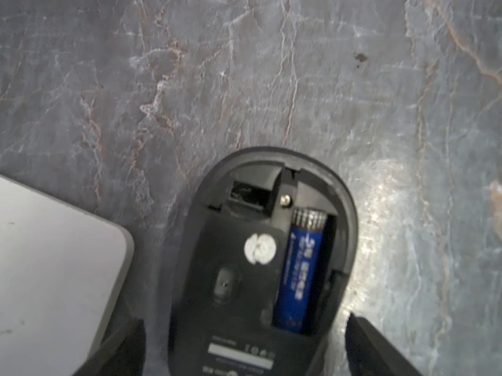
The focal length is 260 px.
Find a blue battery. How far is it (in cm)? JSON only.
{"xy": [307, 219], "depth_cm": 9.3}
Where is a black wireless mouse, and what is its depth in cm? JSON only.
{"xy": [266, 256], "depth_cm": 9.2}
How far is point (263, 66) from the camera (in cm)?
12.9
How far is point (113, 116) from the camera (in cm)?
13.0
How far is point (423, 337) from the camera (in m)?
0.110
